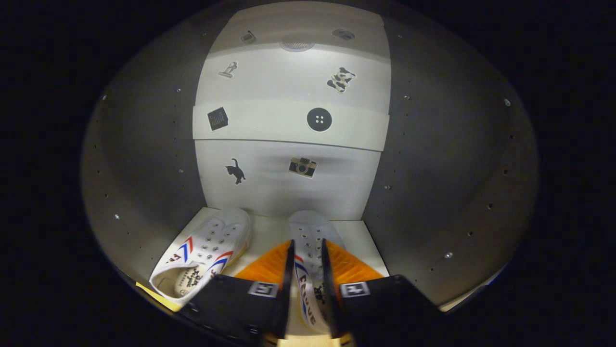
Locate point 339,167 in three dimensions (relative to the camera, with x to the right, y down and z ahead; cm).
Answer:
(4.5, -2.3, 26.0)

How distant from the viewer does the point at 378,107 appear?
0.219 meters

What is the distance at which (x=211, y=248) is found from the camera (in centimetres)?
14.8

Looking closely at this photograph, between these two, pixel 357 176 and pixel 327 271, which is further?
pixel 357 176

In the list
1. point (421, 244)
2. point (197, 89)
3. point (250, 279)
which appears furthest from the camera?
point (197, 89)

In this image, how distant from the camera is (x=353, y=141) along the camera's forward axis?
0.791ft

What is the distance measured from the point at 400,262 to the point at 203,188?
377 mm

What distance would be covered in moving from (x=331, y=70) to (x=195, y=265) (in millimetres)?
360

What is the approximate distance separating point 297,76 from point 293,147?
0.439 ft

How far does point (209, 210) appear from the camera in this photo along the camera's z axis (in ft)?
0.890

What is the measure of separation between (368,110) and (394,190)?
150 millimetres

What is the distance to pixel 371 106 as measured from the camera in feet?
0.716

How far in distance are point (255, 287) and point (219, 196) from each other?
0.269 metres

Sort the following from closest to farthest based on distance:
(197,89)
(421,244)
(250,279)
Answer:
(250,279), (421,244), (197,89)

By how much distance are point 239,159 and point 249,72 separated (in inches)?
6.91

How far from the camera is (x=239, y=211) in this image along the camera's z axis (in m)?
0.239

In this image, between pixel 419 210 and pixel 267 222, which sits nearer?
pixel 419 210

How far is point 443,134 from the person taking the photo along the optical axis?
114mm

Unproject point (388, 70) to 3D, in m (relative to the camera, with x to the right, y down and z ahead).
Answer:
(0.135, -0.223, 0.189)

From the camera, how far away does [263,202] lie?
11.17 inches

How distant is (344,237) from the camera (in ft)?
0.843

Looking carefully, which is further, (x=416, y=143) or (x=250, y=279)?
(x=416, y=143)

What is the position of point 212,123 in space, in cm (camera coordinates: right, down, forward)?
(-17.0, -11.1, 21.6)
